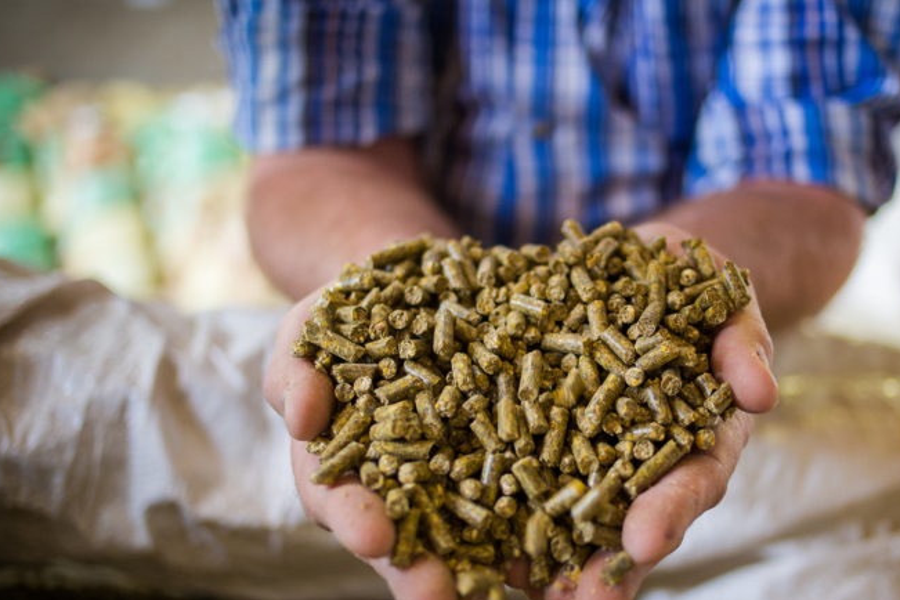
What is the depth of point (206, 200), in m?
1.366
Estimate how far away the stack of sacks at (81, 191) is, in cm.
133.9
